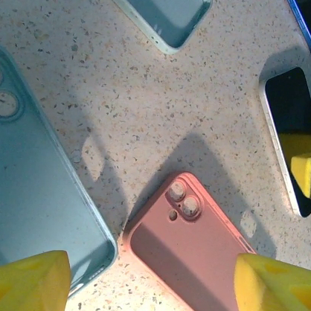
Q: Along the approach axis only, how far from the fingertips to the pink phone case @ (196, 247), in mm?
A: Roughly 105 mm.
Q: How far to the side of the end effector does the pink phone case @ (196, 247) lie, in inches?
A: Right 1.4 in.
